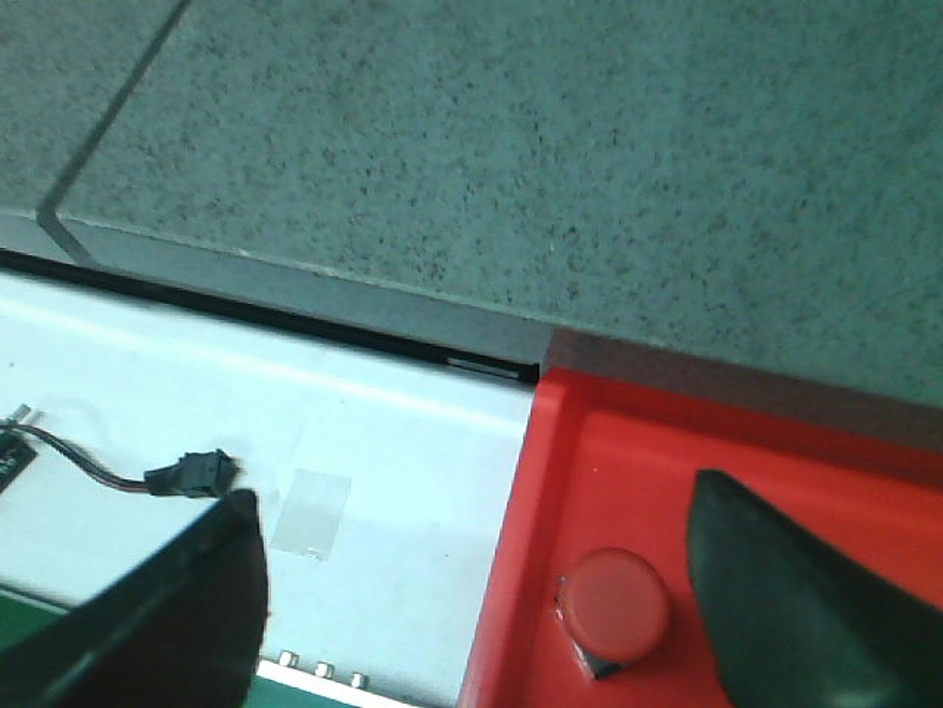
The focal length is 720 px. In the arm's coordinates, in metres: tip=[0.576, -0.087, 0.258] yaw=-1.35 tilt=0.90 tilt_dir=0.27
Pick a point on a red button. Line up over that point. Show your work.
Red button: at (613, 596)
Spot straight below the gripper: (522, 684)
Error right in the image ≈ 0.034 m
Error up in the image ≈ 0.020 m
Image right, in the arm's axes = (cos(yaw), sin(yaw)) = (cos(-1.35), sin(-1.35)) = (0.219, -0.976)
Image up, in the arm's axes = (-sin(yaw), cos(yaw)) = (0.976, 0.219)
Move = error right * image right + error up * image up = 0.034 * (0.219, -0.976) + 0.020 * (0.976, 0.219) = (0.027, -0.029) m
Goal = tip + move = (0.576, -0.087) + (0.027, -0.029) = (0.603, -0.116) m
Distance to move = sqrt(0.027^2 + (-0.029)^2) = 0.040 m
Lined up to begin with (within 0.02 m)? 0.040 >= 0.02, so no
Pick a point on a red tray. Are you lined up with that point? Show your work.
Red tray: at (613, 453)
Spot straight below the gripper: (522, 684)
Error right in the image ≈ 0.050 m
Error up in the image ≈ 0.101 m
Image right, in the arm's axes = (cos(yaw), sin(yaw)) = (cos(-1.35), sin(-1.35)) = (0.219, -0.976)
Image up, in the arm's axes = (-sin(yaw), cos(yaw)) = (0.976, 0.219)
Move = error right * image right + error up * image up = 0.050 * (0.219, -0.976) + 0.101 * (0.976, 0.219) = (0.110, -0.027) m
Goal = tip + move = (0.576, -0.087) + (0.110, -0.027) = (0.686, -0.114) m
Distance to move = sqrt(0.110^2 + (-0.027)^2) = 0.113 m
Lined up (within 0.02 m)? 0.113 >= 0.02, so no
